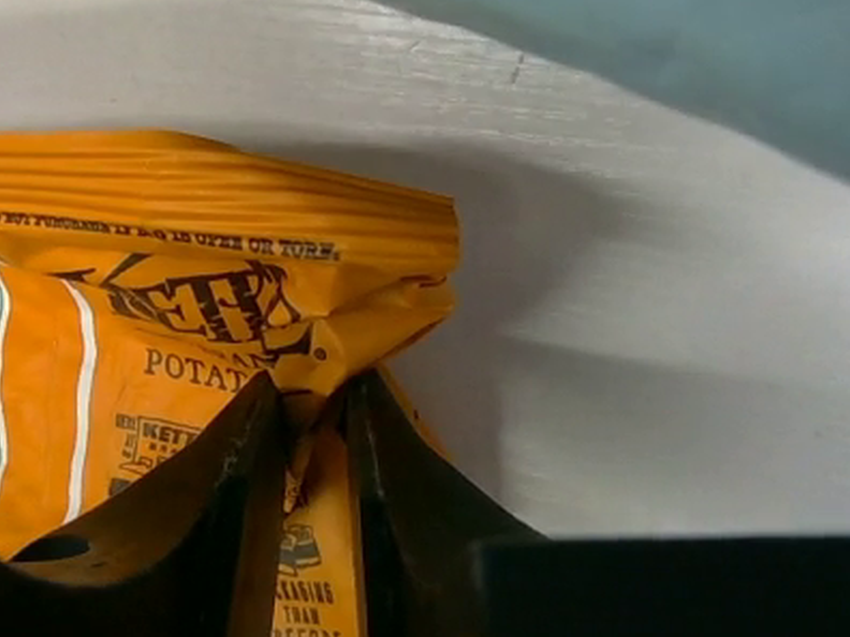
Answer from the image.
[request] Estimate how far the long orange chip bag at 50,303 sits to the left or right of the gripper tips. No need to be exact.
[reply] Relative to the jaws, the side-to-side position of the long orange chip bag at 50,303 is 6 centimetres left.
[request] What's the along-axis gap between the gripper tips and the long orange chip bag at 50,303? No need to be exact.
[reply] The fingertips would draw level with the long orange chip bag at 50,303 after a forward move of 3 centimetres.
